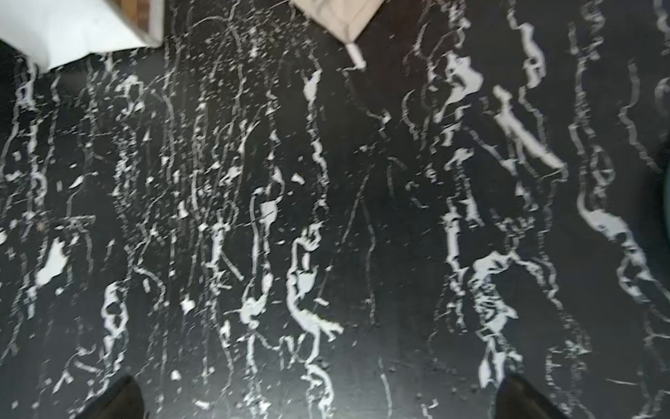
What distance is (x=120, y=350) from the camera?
1.009 ft

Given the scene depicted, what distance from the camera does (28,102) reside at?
1.221ft

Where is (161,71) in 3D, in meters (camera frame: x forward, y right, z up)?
(0.348, -0.174, 0.129)

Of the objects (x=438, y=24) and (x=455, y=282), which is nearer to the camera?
(x=455, y=282)

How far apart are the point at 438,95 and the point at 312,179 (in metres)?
0.122

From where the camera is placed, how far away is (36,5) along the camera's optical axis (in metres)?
0.299

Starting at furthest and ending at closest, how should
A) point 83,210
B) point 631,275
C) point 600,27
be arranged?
1. point 83,210
2. point 600,27
3. point 631,275

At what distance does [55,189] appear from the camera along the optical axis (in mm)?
346

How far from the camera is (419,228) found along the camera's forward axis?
0.281m

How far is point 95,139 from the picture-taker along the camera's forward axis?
0.348m

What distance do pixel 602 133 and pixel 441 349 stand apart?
0.616 feet

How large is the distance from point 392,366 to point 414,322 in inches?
1.31

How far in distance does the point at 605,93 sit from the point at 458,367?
217 millimetres

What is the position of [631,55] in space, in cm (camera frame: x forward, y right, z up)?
(27.5, 22.2, 10.8)

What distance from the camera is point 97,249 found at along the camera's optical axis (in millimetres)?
327

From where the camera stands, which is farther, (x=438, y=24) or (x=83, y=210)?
(x=83, y=210)

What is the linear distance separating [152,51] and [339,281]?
28.5 cm

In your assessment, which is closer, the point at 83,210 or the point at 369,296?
the point at 369,296

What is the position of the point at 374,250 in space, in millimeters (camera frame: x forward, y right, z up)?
(284, 30, -29)

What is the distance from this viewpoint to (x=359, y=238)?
0.288 m

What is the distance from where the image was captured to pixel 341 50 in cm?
31.6

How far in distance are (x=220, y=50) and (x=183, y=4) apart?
73 mm

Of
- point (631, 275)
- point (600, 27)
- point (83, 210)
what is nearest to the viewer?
point (631, 275)
